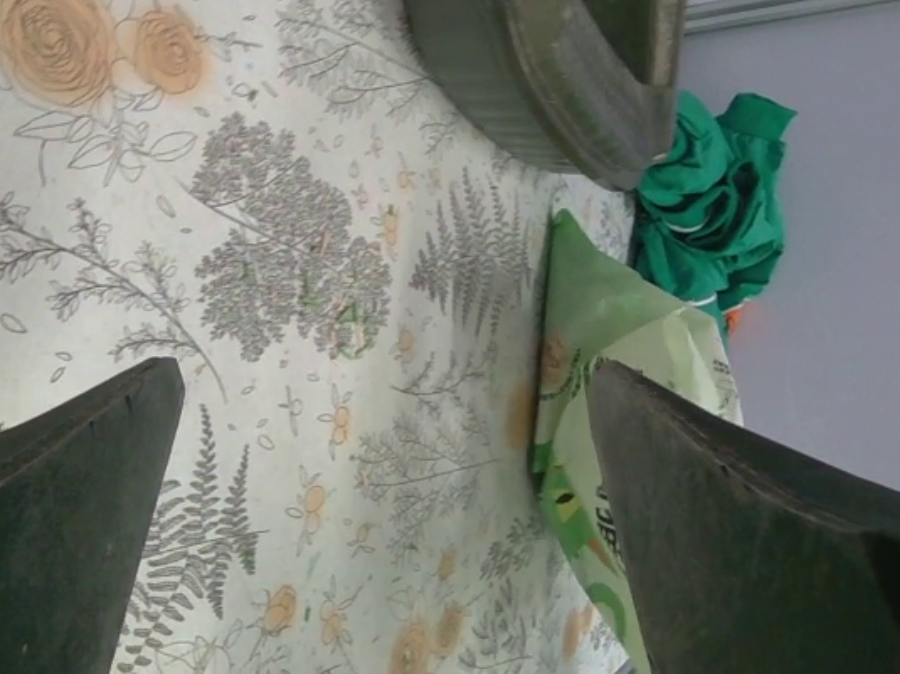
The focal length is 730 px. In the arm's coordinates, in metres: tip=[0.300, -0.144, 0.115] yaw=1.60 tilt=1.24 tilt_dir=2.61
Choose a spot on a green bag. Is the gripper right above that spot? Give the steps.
Green bag: pixel (616, 320)
Spot straight below the gripper: (72, 353)
Gap right in the picture ~ 0.325 m
Gap up in the picture ~ 0.010 m
Picture right, in the arm's axes = (cos(yaw), sin(yaw)) = (cos(1.60), sin(1.60)) = (-0.029, 1.000)
Picture up, in the arm's axes = (-sin(yaw), cos(yaw)) = (-1.000, -0.029)
Move = gap right * picture right + gap up * picture up = 0.325 * (-0.029, 1.000) + 0.010 * (-1.000, -0.029) = (-0.019, 0.325) m
New position = tip + move = (0.300, -0.144) + (-0.019, 0.325) = (0.281, 0.181) m
Distance to move = sqrt((-0.019)**2 + 0.325**2) = 0.326 m
Lined up (within 0.02 m)? 0.326 >= 0.02, so no
